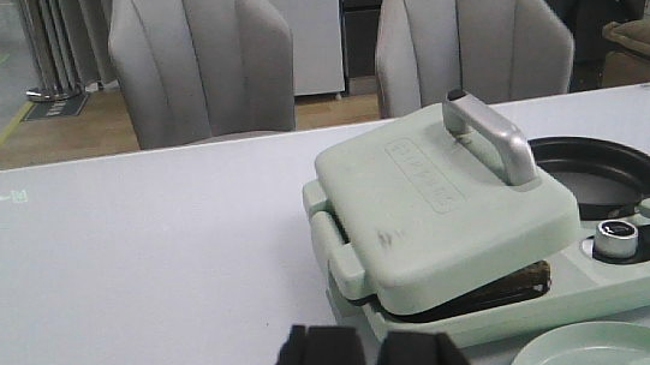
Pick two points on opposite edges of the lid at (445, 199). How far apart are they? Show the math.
Actual span ≈ 16.1 cm
Endpoints: (346, 243), (533, 162)
Span in pixels = sqrt((533 - 346)^2 + (243 - 162)^2) = 204 px
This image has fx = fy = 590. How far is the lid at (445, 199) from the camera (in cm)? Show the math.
Depth = focal length * actual span / span in pixels = 590 * 16.1 / 204 = 46.6 cm
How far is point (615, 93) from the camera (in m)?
1.047
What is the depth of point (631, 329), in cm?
47.5
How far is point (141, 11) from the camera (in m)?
1.558
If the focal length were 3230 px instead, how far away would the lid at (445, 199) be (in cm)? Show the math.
Depth = focal length * actual span / span in pixels = 3230 * 16.1 / 204 = 254.9 cm
